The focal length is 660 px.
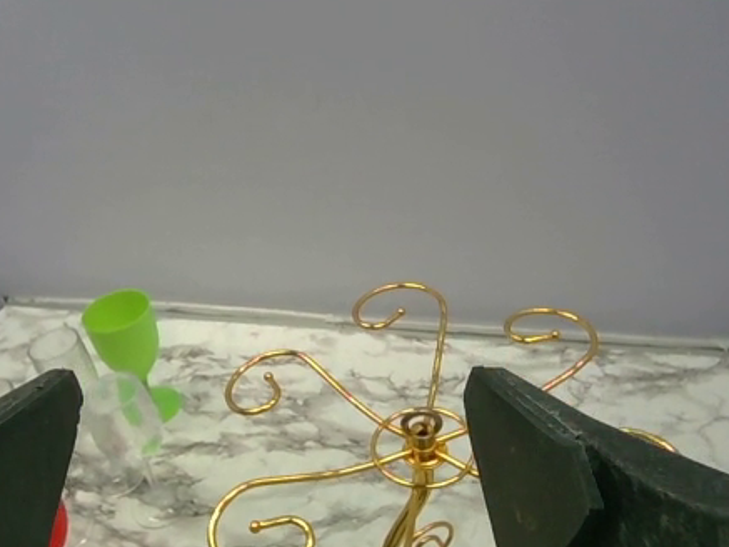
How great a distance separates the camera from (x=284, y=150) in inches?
33.10

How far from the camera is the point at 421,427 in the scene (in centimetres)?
35.5

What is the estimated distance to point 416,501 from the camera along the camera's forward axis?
14.62 inches

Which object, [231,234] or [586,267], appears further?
[231,234]

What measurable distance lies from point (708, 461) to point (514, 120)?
418 millimetres

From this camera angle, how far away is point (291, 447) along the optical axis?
773 millimetres

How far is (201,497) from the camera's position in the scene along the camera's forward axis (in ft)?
2.362

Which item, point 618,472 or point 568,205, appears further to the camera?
point 568,205

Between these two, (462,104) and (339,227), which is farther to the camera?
(339,227)

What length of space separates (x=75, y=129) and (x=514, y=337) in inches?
25.88

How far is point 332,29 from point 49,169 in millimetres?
488

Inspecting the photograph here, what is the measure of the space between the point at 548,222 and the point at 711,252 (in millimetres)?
188

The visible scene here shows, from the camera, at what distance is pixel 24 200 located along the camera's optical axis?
98.3cm

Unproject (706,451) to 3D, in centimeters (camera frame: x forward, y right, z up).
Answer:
(72.3, 36.2, -18.9)

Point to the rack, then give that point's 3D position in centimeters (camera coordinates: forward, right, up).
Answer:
(424, 446), at (35.2, 3.2, -9.2)

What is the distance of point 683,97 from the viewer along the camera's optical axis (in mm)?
711

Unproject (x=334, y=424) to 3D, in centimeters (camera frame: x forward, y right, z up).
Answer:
(79.8, -3.7, -18.5)

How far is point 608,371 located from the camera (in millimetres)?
834
